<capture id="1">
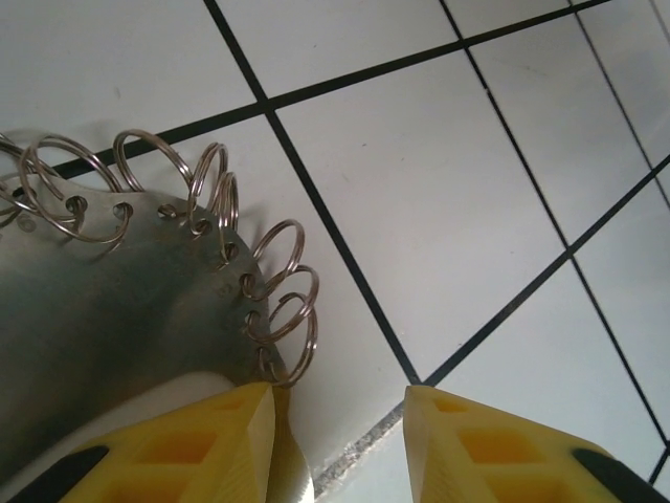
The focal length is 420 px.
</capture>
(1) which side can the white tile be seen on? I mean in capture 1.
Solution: Right.
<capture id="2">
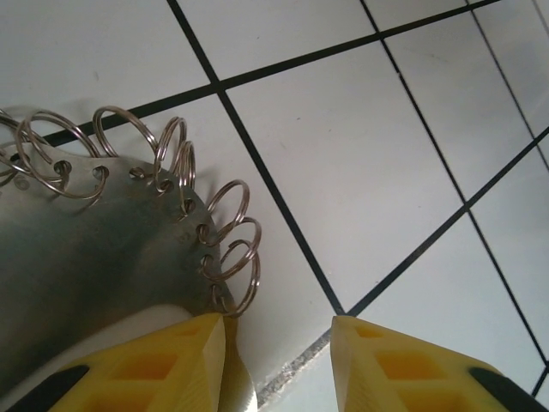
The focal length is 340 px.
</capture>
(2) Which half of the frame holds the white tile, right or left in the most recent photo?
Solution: Right.
